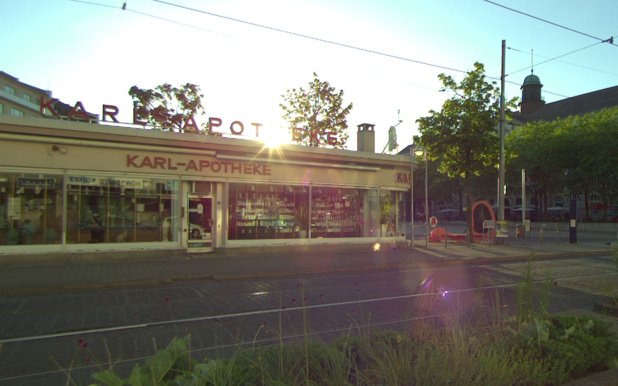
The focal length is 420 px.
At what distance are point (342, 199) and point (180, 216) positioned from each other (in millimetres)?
31019

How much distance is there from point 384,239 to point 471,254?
13.5 feet

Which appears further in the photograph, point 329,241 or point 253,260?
point 329,241

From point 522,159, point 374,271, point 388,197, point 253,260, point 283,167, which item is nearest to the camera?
point 374,271

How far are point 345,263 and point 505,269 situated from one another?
4.39m

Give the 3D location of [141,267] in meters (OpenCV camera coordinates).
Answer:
(-4.35, 1.88, 11.38)

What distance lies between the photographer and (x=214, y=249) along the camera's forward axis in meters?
15.5

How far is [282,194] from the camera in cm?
4136

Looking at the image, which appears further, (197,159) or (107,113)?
(197,159)

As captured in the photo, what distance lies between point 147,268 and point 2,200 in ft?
27.2

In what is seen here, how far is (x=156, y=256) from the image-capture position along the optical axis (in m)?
13.8

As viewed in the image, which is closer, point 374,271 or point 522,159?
point 374,271

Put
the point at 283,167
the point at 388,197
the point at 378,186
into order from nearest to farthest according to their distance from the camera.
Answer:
1. the point at 283,167
2. the point at 378,186
3. the point at 388,197

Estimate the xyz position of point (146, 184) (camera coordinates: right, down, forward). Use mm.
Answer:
(-5526, -274, 14956)

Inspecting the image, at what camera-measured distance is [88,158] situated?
13692mm

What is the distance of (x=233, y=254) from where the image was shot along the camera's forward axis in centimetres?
1430

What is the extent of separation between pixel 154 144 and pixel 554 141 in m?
45.3

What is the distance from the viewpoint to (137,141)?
14.2m

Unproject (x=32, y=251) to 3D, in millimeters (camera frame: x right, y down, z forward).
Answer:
(-8029, 1664, 12979)

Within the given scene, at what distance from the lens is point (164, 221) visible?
1525 cm

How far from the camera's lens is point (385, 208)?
19.4 metres

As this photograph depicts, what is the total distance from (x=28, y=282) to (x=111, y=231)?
6349 mm

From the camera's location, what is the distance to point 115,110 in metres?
14.0
